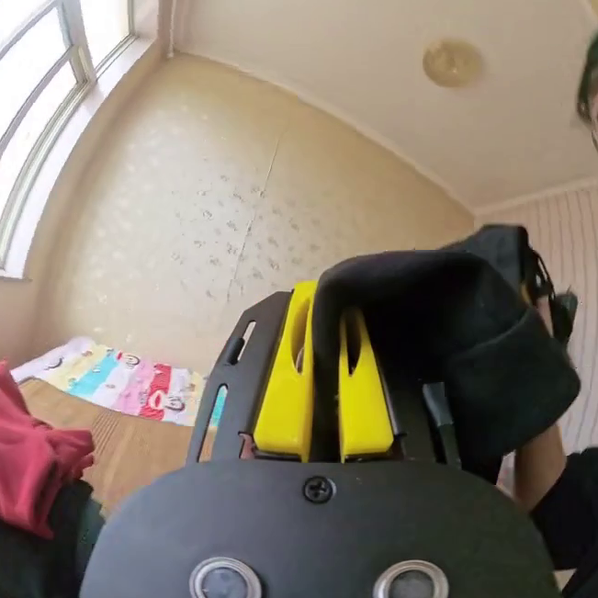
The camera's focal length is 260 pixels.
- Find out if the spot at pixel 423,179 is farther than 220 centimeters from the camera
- Yes.
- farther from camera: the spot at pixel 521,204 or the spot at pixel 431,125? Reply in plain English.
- Looks like the spot at pixel 521,204.
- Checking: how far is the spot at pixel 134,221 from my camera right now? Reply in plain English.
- It's 172 centimeters away.
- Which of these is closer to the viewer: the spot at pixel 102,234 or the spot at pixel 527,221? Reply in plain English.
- The spot at pixel 102,234 is closer.
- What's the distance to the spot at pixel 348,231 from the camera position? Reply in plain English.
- The camera is 245 centimeters from the spot at pixel 348,231.
